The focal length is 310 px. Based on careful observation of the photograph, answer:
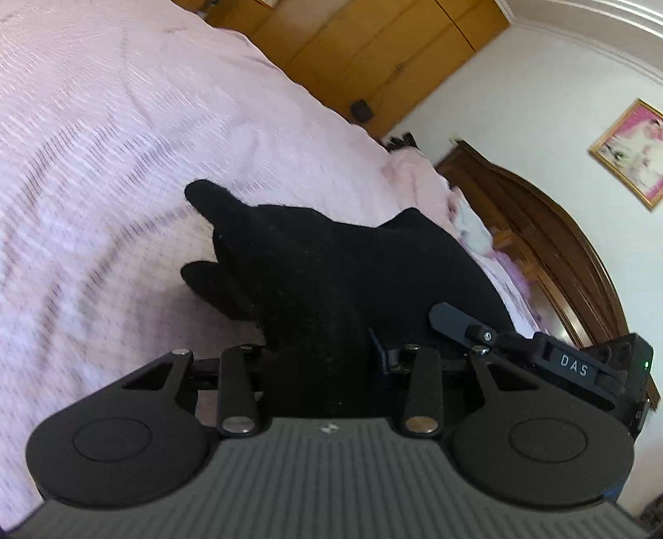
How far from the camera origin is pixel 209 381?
0.285ft

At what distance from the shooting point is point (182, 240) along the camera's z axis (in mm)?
257

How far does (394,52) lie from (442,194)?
1716mm

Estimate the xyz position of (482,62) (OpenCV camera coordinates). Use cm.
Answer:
(133.9, -180.1, 213.9)

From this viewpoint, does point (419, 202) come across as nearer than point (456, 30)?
Yes

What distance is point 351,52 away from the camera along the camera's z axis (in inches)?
84.43

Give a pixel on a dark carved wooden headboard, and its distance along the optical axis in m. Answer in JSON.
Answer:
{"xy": [560, 232], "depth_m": 1.279}

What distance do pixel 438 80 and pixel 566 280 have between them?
2.156 m

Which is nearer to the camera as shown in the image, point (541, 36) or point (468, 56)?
point (541, 36)

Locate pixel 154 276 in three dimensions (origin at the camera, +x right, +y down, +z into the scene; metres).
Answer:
(-0.142, 0.012, 0.212)

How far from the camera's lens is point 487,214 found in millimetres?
1579

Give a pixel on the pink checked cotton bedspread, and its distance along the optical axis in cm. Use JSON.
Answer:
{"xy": [104, 145], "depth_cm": 22.2}

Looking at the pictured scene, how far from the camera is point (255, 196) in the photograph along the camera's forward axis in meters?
0.390

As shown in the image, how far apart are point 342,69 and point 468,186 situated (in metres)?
1.457

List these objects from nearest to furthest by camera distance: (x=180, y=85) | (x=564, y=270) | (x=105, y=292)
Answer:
(x=105, y=292) < (x=180, y=85) < (x=564, y=270)

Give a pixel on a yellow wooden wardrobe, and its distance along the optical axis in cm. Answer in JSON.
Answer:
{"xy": [373, 54], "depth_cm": 218.2}

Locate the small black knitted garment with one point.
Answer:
(332,282)

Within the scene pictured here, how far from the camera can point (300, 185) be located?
516mm

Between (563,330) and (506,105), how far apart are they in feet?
5.483

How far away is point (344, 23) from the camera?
6.383ft

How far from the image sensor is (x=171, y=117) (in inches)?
13.40
